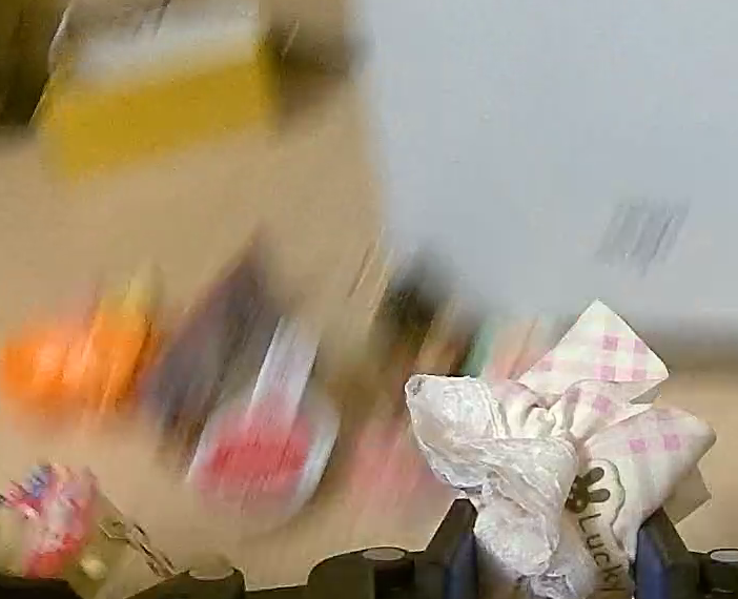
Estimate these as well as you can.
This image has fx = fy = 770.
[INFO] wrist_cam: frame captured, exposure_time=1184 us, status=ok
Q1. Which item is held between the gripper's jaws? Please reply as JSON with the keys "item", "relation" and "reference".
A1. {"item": "pink-and-white fabric bow", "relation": "between", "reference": "gripper jaws"}

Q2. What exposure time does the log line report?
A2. 1184 us

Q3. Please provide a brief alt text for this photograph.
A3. Gripper holding a fabric item above blurred objects

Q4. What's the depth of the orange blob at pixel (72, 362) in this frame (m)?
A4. 0.37 meters.

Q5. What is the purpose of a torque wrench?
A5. A torque wrench is used to tighten a fastener to a specified torque.

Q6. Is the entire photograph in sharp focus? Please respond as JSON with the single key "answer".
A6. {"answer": "no"}

